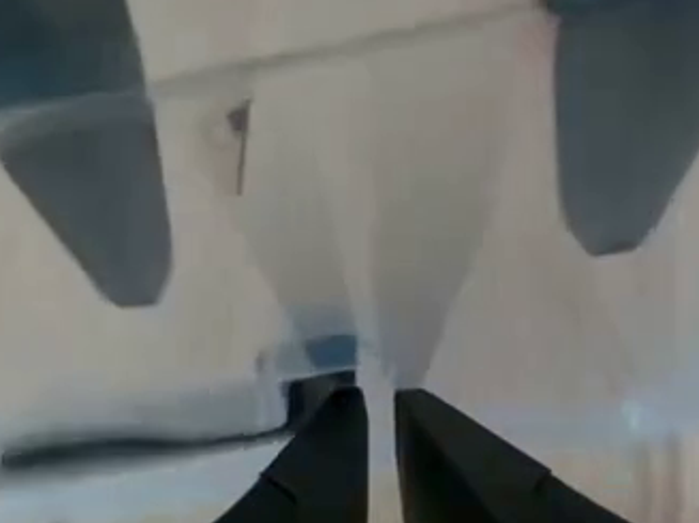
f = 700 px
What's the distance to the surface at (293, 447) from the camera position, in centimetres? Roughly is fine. about 8 cm
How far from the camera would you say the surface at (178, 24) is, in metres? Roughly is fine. about 0.25 m
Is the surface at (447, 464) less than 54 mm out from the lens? no
